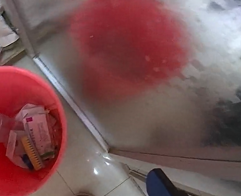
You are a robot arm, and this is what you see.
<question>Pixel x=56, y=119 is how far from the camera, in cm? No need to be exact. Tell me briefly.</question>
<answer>About 45 cm.</answer>
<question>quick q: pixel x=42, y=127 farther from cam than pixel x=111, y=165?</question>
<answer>no</answer>
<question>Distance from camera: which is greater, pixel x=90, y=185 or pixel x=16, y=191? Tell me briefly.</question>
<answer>Probably pixel x=90, y=185.</answer>
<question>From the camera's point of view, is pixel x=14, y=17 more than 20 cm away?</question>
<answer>yes</answer>
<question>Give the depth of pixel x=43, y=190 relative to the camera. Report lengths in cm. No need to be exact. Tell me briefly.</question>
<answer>Estimated at 45 cm.</answer>
